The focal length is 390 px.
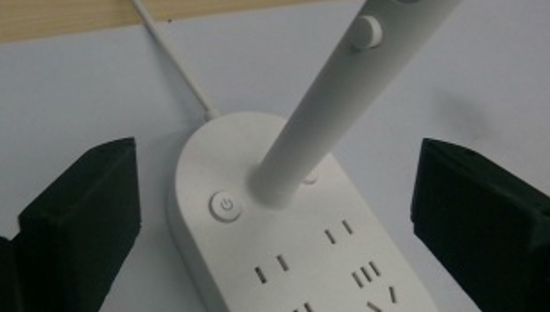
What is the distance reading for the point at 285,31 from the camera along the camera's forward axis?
1.073 ft

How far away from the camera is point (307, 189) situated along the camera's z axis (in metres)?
0.213

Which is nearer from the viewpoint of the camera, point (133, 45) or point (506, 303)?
point (506, 303)

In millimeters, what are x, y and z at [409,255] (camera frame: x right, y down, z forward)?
(84, 62, 255)

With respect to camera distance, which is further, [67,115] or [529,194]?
[67,115]

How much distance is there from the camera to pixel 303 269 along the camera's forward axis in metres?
0.189

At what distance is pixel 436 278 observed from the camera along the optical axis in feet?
0.830

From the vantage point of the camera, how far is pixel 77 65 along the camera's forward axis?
0.237 metres

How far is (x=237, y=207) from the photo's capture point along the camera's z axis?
19.1cm

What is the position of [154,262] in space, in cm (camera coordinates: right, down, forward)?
(-6.1, 5.4, 19.6)

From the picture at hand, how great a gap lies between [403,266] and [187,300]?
0.369 ft

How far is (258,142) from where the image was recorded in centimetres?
21.8

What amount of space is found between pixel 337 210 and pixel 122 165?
0.148 meters

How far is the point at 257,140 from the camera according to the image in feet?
0.717

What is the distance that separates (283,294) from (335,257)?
3.5cm

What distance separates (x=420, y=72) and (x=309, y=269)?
0.245 m

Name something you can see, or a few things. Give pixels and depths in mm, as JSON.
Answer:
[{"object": "lamp", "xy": [328, 217], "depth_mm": 209}]

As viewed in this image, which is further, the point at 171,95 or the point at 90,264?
the point at 171,95
